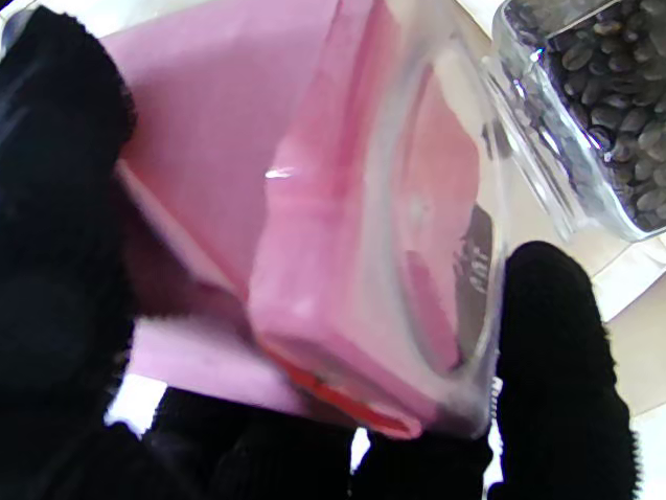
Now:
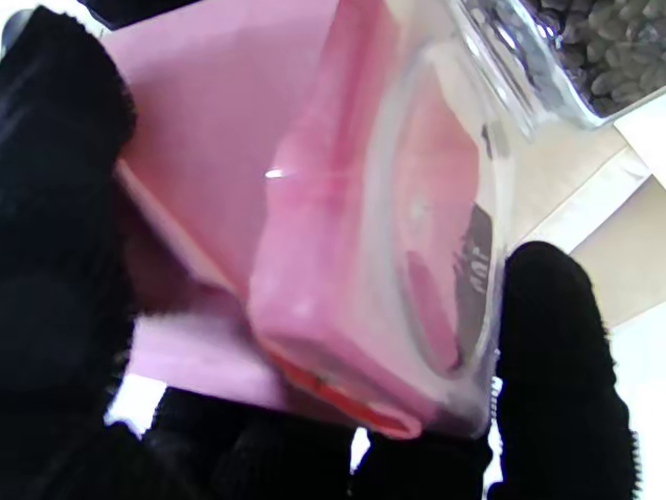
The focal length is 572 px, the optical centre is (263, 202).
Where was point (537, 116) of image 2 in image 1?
[577, 220]
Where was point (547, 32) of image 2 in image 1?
[593, 145]
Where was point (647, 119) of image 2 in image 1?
out of view
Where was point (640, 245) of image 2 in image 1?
[661, 334]
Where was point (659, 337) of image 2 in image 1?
out of view
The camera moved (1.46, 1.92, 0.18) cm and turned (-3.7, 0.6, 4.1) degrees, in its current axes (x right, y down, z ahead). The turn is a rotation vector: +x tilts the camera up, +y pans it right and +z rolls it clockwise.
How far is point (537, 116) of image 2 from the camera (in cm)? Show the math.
Match in image 1: (577, 220)
Lens distortion: small
With the camera's turn undone = (577, 220) rotated by (3.7, -0.6, -4.1) degrees = (569, 161)
Parallax in y = 161 - 116 = 45 px
Pixels from centre = 161 - 202 = -41 px
Depth = (focal length · move down - pixels from centre · move ahead) / parallax = (572 · 1.92 - (-41) · 0.18) / 45 = (1098.24 - (-7.38)) / 45 = 1105.62 / 45 = 24.6 cm
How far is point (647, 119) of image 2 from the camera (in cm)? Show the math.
Match in image 1: out of view, so can't triangulate
Depth ≈ 49.5 cm
